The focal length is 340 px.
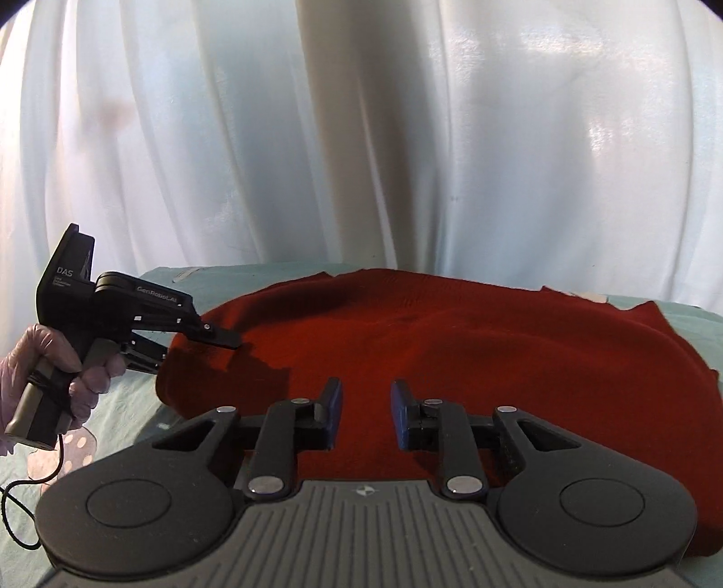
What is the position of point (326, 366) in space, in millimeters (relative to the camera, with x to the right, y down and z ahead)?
(-32, 47, 263)

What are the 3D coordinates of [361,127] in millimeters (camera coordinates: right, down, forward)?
(-6, -204, 346)

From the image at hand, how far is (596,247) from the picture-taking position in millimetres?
337

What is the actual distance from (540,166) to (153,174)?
1.952 feet

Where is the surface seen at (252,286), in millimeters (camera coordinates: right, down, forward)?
(-148, -26, 418)

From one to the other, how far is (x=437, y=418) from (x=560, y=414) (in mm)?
149

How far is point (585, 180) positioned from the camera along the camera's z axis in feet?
0.987

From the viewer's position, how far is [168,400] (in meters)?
0.245

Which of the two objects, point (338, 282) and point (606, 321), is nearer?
point (606, 321)

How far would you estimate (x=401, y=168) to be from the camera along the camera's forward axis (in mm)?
369

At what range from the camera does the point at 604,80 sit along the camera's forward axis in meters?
0.226

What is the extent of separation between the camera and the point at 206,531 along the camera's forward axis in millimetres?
41

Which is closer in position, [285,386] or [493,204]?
[285,386]

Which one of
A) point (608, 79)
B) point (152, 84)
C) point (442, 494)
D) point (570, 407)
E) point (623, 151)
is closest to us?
point (442, 494)

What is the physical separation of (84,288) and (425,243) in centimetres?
36.7

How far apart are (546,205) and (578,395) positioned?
0.235 meters

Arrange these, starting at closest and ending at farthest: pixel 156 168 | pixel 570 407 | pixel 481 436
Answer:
pixel 481 436
pixel 570 407
pixel 156 168

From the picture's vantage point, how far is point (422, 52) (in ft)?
0.928

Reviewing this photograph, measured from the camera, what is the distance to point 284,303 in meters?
0.332

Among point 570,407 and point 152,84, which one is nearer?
point 570,407

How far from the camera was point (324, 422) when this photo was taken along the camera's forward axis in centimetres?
9.0

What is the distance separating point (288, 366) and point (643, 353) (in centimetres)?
29.7

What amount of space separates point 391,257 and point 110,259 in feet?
2.012
